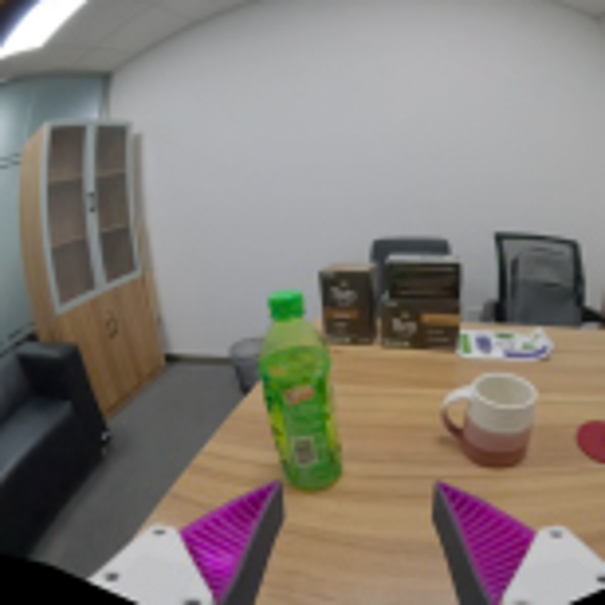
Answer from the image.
Query: Find the depth of the wooden cabinet at (96,245). Answer in centimeters. No need to be exact.
Result: 189 centimeters
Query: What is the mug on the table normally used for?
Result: Drinking beverages
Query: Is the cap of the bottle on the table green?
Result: Yes, it is green.
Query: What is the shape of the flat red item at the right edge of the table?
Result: The flat red item appears to be round.
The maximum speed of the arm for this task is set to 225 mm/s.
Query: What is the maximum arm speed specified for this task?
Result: 225 mm/s
Query: How much distance separates the camera from the spot at (516,119) in centimeters? No need to be exact.
Result: 133 centimeters
Query: need distance the spot at (544,249) to the spot at (548,253)
Answer in centimeters. No need to be exact.
Result: 2 centimeters
